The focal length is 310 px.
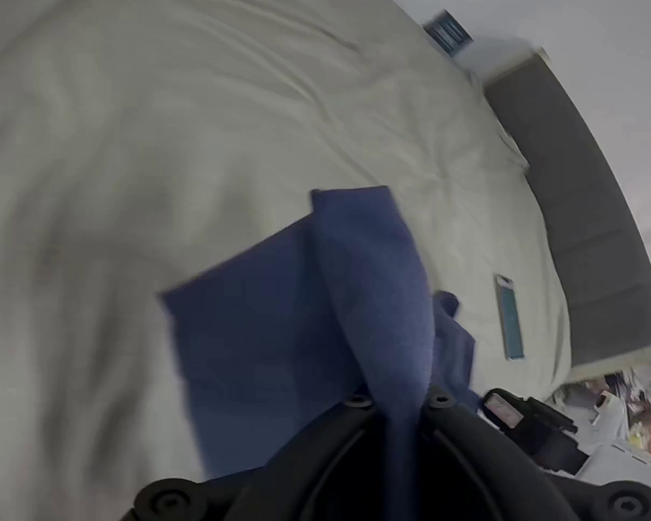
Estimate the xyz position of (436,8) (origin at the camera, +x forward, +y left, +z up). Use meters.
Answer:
(0.801, -0.342, 0.900)

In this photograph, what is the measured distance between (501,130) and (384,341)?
1043 mm

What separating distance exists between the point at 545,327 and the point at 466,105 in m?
0.65

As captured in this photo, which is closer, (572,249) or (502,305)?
(502,305)

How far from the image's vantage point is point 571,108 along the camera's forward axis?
2.240ft

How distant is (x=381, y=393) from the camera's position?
0.305ft

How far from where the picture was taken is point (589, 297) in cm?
58.5

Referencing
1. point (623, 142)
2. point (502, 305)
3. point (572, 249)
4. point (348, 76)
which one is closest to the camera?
point (348, 76)

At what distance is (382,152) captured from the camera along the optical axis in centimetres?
40.9

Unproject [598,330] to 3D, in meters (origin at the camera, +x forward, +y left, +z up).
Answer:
(0.551, -0.672, -0.194)

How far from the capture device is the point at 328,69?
1.271ft

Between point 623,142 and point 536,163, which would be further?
point 623,142

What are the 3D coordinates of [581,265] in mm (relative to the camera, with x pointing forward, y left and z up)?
(614, -663, -22)

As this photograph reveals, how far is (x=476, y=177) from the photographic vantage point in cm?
59.3

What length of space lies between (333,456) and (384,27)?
80.3 centimetres

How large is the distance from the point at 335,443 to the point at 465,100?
95.4 centimetres

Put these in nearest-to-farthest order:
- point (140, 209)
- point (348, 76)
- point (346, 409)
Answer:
point (346, 409) → point (140, 209) → point (348, 76)

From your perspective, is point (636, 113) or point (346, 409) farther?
point (636, 113)

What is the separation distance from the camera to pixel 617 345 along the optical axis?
502 mm

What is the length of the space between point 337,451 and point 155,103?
28.6 centimetres

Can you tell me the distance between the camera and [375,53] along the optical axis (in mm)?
486

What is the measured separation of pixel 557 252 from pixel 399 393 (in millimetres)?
840

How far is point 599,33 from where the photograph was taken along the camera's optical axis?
26.69 inches
